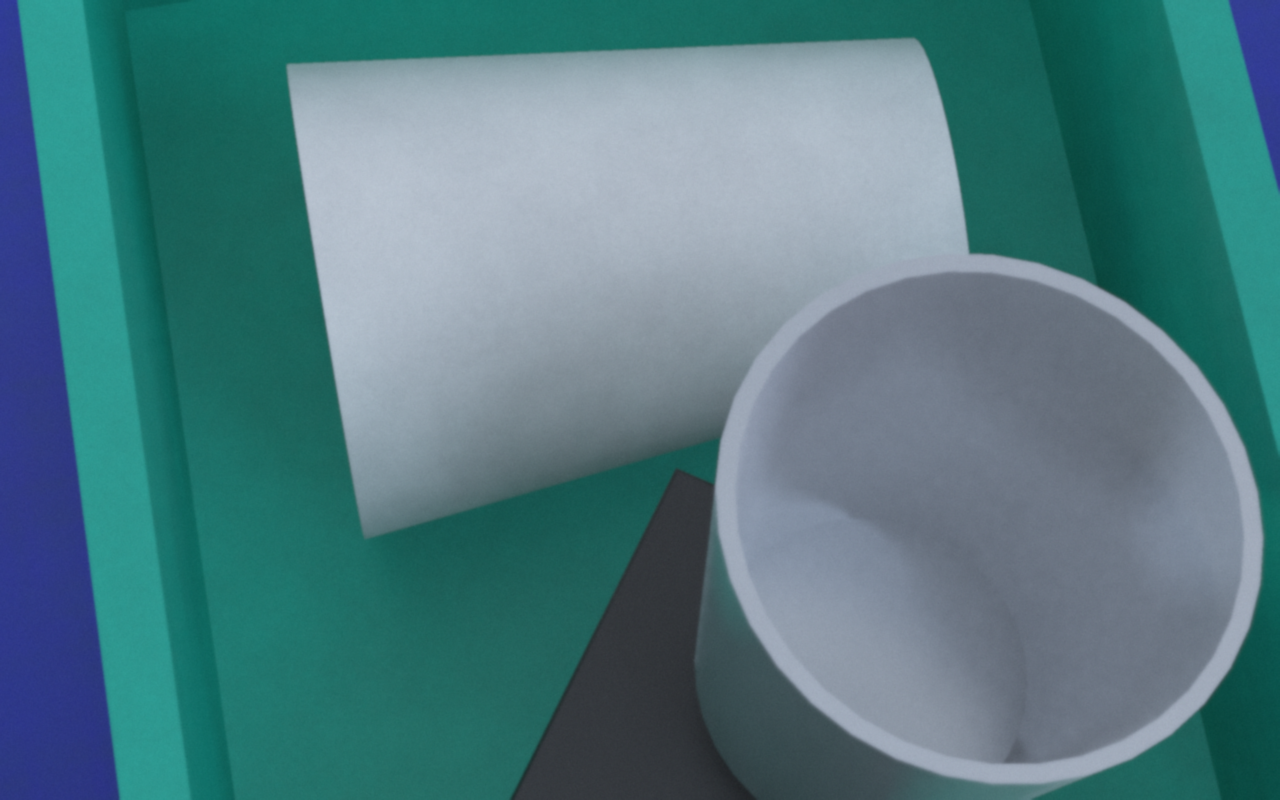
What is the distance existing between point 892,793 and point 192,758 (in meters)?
0.112

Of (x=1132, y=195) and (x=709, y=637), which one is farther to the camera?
(x=1132, y=195)

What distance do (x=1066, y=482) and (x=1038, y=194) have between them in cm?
13.9

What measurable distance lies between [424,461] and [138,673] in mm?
94

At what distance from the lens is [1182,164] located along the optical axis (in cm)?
69.5

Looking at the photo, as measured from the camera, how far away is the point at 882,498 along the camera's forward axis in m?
0.702

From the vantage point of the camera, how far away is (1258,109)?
81.5 centimetres

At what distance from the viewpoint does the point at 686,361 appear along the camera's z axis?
0.723m

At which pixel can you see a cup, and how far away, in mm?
(968,540), 705 mm

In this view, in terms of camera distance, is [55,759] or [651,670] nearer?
[651,670]

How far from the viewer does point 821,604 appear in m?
0.700

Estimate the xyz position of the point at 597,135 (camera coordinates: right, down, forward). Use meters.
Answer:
(-0.007, -0.046, 0.720)

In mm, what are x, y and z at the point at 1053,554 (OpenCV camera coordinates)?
(69, 26, 689)

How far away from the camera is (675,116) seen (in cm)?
72.4

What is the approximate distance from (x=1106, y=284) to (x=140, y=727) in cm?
23.4

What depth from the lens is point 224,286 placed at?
79.9 cm

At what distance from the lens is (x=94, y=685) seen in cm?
77.0
